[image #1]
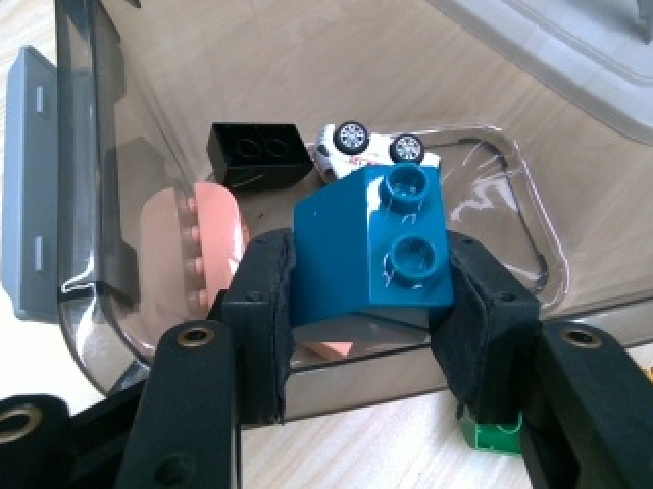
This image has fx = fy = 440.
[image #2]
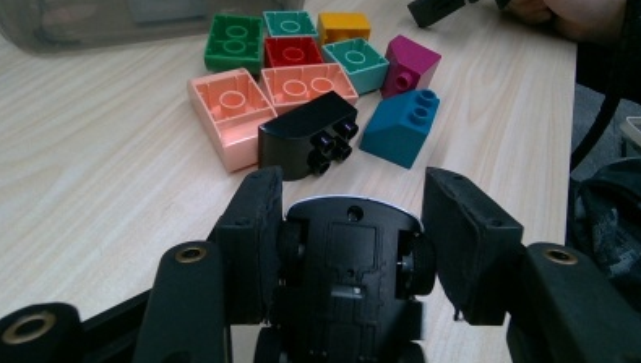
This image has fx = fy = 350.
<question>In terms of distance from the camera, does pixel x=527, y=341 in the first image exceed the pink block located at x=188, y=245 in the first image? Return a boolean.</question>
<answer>False</answer>
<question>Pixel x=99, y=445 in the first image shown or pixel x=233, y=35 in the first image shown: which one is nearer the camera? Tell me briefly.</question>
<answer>Pixel x=99, y=445 in the first image shown.</answer>
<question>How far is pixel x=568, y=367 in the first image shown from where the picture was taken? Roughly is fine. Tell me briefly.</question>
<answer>6 cm, roughly.</answer>
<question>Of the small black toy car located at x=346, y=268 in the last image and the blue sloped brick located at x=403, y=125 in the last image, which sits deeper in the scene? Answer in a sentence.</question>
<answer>I think the blue sloped brick.</answer>
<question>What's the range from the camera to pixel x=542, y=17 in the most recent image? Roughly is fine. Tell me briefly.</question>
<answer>Around 31 cm.</answer>
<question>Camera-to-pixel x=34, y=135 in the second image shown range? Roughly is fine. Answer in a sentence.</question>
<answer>I'd estimate 18 cm.</answer>
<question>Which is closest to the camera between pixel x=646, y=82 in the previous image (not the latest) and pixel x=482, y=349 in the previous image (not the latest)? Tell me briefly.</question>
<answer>Looks like pixel x=482, y=349 in the previous image (not the latest).</answer>
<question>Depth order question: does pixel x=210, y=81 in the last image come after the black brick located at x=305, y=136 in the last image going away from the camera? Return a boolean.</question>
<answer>True</answer>
